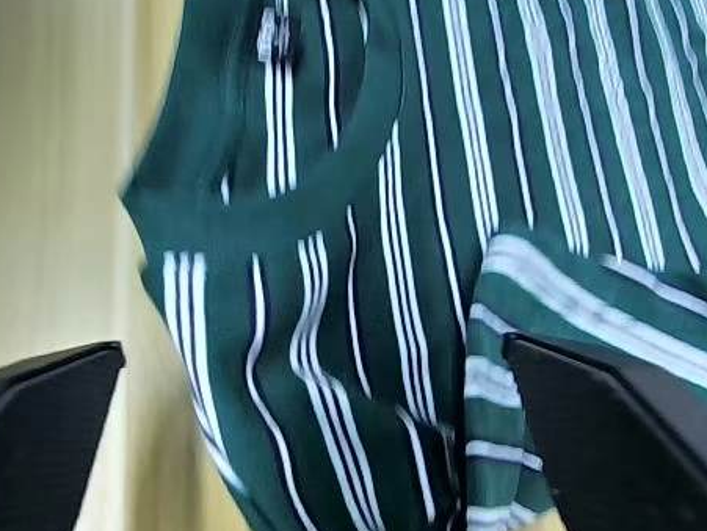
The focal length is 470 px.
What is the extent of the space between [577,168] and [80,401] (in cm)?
19.0

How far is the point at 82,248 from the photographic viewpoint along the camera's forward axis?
13.8 cm

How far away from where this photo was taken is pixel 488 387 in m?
0.15

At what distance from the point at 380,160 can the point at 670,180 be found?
0.13 m

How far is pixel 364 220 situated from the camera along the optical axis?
0.16m

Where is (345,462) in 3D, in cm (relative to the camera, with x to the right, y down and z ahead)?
(-0.2, 5.5, 13.0)

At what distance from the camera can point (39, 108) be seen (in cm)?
14.6

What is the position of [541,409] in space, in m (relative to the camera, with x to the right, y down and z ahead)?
(0.034, 0.026, 0.087)

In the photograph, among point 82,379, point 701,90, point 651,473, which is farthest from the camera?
point 701,90

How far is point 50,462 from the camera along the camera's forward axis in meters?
0.07

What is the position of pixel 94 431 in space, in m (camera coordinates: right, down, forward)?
(-0.049, 0.032, 0.087)

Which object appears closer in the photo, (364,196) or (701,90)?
(364,196)

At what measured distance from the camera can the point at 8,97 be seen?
145 mm

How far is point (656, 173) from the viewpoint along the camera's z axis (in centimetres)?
20.6

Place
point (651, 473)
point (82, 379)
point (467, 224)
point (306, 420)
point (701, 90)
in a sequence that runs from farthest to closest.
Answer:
point (701, 90) → point (467, 224) → point (306, 420) → point (82, 379) → point (651, 473)

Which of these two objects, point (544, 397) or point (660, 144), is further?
point (660, 144)

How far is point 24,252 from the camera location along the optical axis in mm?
135

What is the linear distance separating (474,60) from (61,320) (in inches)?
6.93

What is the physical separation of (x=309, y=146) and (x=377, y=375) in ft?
0.26

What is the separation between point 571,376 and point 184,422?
9.9 cm

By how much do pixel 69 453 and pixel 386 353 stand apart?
91mm

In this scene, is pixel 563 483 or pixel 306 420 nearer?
pixel 563 483

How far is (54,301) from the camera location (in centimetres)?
13.2
